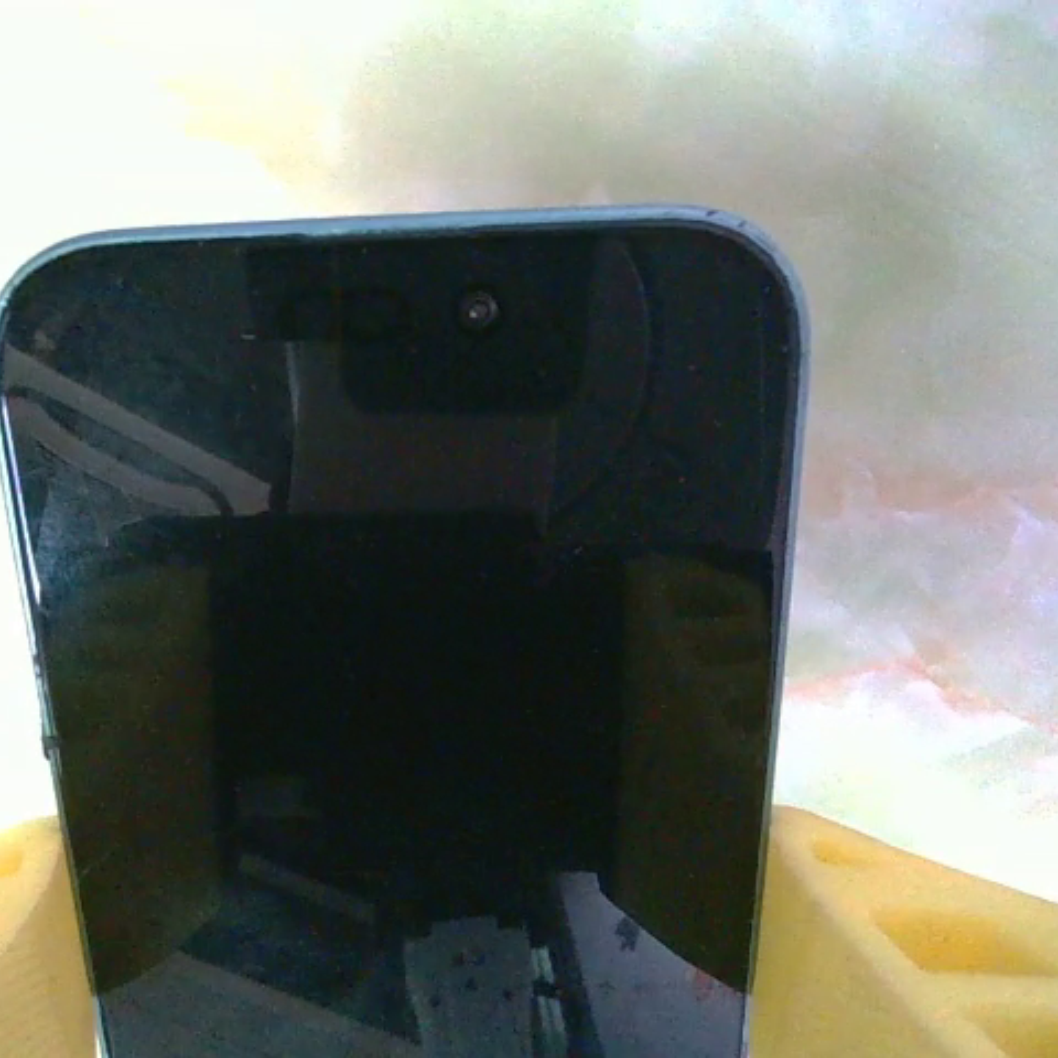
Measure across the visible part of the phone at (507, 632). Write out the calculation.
True size ≈ 6.9 cm
Opposite edges: (31, 632), (783, 632)
Apparent size = 783 - 31 = 752 px
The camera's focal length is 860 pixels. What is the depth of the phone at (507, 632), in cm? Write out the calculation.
Depth = focal length * true size / apparent size = 860 * 6.9 / 752 = 7.9 cm
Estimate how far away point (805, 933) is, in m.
0.07
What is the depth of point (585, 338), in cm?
7.1
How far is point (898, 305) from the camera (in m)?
0.13
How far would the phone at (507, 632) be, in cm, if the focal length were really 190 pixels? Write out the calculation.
Depth = focal length * true size / apparent size = 190 * 6.9 / 752 = 1.7 cm
